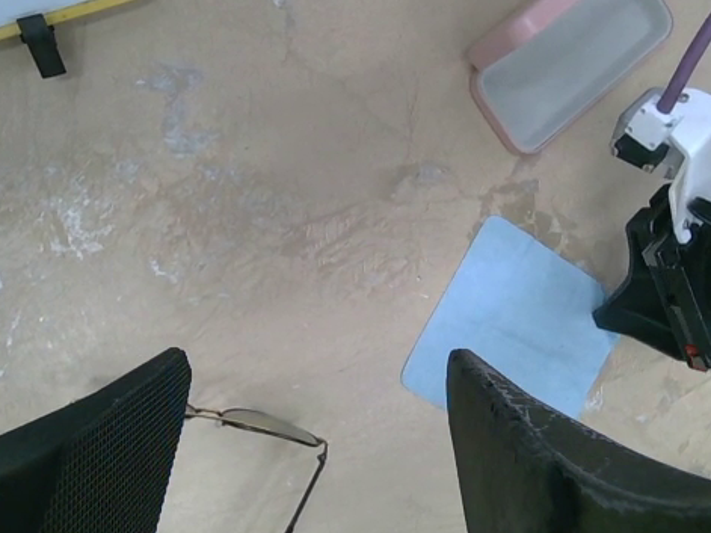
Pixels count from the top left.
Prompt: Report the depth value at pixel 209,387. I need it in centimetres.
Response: 36.3 centimetres.

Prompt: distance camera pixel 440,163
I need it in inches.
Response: 15.7 inches.

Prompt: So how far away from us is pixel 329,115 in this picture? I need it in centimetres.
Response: 37.7 centimetres.

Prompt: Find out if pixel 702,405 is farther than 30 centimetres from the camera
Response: Yes.

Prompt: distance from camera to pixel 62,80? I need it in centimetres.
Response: 33.4 centimetres.

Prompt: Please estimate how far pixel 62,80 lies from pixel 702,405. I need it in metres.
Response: 0.516 metres.

